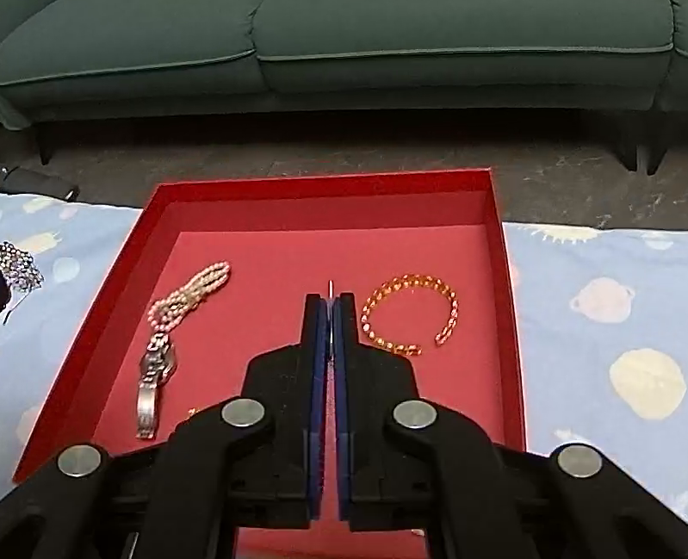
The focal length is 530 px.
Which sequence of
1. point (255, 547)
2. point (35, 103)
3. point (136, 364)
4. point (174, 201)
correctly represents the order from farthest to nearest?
point (35, 103) → point (174, 201) → point (136, 364) → point (255, 547)

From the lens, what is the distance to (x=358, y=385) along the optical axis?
93mm

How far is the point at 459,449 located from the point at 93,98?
1.103 meters

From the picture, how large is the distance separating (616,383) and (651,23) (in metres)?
0.670

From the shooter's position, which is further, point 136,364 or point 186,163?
point 186,163

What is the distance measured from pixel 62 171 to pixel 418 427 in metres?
1.409

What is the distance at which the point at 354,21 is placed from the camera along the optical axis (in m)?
0.765

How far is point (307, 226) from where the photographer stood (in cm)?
38.3

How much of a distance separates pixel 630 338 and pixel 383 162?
0.835 meters

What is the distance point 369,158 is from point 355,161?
0.105 ft

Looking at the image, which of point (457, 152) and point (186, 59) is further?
point (457, 152)

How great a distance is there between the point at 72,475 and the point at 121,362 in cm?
27.8

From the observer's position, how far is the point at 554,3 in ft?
2.252

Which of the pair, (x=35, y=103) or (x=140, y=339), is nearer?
(x=140, y=339)

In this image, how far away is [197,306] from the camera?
0.353 metres

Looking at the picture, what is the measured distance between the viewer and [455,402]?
0.919 feet

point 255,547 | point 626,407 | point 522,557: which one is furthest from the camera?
point 626,407

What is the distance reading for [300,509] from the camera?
7.3 cm

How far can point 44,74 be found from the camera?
37.13 inches

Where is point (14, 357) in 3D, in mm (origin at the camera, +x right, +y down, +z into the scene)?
(-240, 69, 336)

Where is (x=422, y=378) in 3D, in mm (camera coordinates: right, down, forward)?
(44, 57, 295)

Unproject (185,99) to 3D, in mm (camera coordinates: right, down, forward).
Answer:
(-305, -337, 939)

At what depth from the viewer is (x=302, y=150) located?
113.3 centimetres
